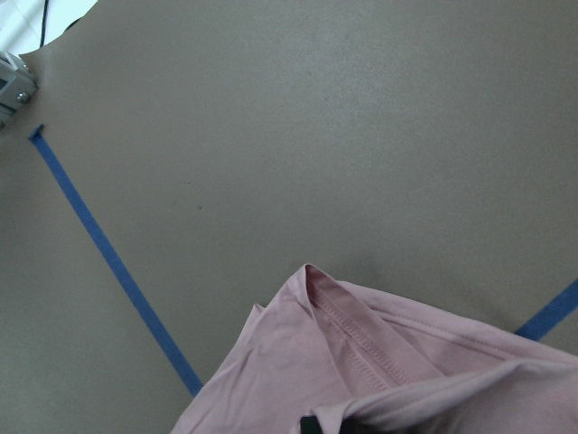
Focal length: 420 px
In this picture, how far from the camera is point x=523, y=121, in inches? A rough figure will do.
about 9 inches
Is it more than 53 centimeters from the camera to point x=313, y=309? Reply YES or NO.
NO
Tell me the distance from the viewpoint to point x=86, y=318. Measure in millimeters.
about 297 millimeters
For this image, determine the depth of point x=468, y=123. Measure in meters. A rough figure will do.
about 0.24 meters
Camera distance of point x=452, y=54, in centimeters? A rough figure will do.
about 26 centimeters
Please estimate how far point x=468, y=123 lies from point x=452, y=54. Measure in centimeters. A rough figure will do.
about 5 centimeters
